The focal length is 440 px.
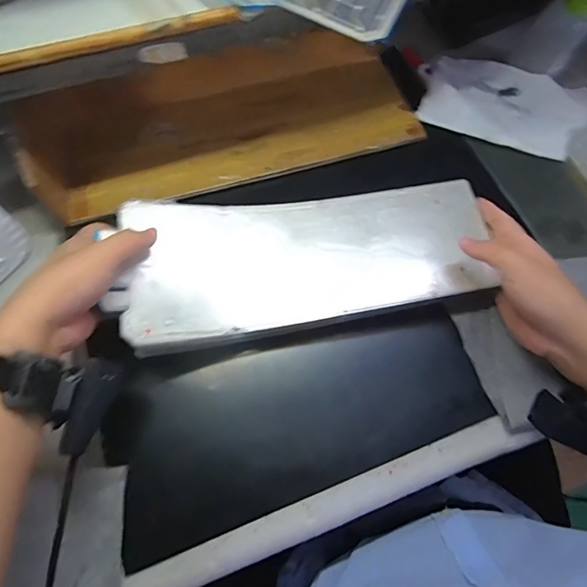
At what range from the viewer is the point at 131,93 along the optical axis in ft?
1.833

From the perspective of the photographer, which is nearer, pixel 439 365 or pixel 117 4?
pixel 117 4

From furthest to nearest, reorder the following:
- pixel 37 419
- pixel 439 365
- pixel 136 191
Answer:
1. pixel 136 191
2. pixel 439 365
3. pixel 37 419

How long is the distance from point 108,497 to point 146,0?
1.344ft

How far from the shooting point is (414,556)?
0.392m

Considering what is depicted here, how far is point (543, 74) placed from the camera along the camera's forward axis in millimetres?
561

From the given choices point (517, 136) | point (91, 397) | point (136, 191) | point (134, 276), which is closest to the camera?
point (91, 397)

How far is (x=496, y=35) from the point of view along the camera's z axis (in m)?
0.597

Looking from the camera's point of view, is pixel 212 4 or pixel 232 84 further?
pixel 232 84

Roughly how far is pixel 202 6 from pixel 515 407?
0.439 meters

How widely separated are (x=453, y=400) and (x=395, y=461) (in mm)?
80

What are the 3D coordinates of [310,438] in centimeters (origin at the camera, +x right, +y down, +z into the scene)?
(1.5, 12.8, 40.5)

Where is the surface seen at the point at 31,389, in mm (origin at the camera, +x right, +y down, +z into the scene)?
(-175, 63, 304)

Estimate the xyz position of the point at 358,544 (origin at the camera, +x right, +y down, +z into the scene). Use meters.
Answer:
(0.063, 0.237, 0.439)

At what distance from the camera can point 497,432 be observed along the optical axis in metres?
0.405

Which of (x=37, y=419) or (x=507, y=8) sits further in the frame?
(x=507, y=8)

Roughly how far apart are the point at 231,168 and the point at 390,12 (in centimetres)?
24.2

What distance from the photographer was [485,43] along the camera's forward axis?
614mm

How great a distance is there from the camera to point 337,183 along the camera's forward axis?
1.638 feet

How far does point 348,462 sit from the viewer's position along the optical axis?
397 millimetres

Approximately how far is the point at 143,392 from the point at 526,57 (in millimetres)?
654

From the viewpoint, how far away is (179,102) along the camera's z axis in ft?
1.882

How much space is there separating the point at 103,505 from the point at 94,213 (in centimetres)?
29.0
